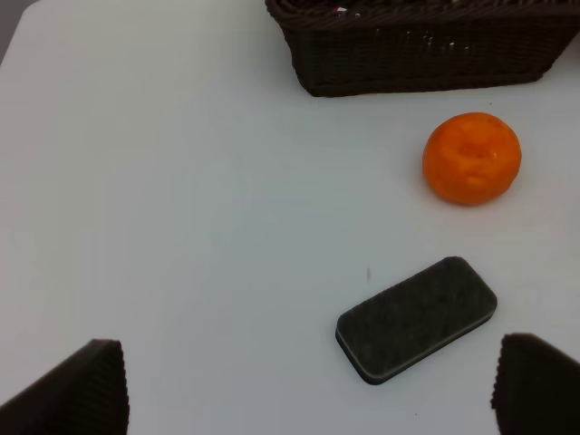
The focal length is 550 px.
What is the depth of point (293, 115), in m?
0.510
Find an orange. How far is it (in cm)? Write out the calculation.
Pixel: (472, 158)
Edges: (472, 112), (472, 205)
Size in the image = 205 − 112 = 93 px
Real size ≈ 7.4 cm
Distance from the camera = focal length × real size / size in the image = 550 × 7.4 / 93 = 43.8 cm
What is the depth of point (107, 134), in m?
0.495
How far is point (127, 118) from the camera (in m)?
0.507
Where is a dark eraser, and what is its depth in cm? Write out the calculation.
Pixel: (418, 317)
Edges: (347, 357), (481, 278)
Size in the image = √((481 − 347)² + (357 − 278)²) = 156 px
Real size ≈ 11.4 cm
Distance from the camera = focal length × real size / size in the image = 550 × 11.4 / 156 = 40.2 cm
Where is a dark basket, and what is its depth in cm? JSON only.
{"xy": [425, 55], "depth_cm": 48.1}
